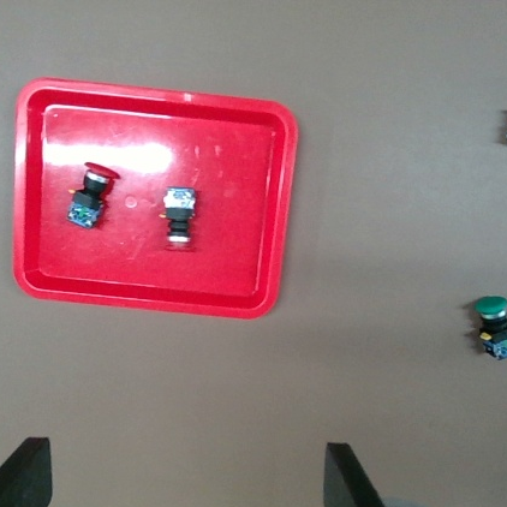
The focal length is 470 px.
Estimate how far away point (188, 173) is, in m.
0.588
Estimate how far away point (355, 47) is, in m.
0.560
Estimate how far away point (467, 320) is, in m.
0.631
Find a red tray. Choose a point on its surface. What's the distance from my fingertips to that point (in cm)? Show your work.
Where the fingertips would meet: pixel (188, 469), depth ≈ 16.4 cm
Red tray: pixel (228, 147), depth ≈ 58.1 cm
Ahead = object depth − fingertip depth = 58.1 − 16.4 = 41.7 cm
Right of the fingertips ≈ 2.4 cm
Down from the fingertips ≈ -24.5 cm
Distance = √(ahead² + right² + down²) = √(41.7² + 2.4² + (-24.5)²) = 48.4 cm
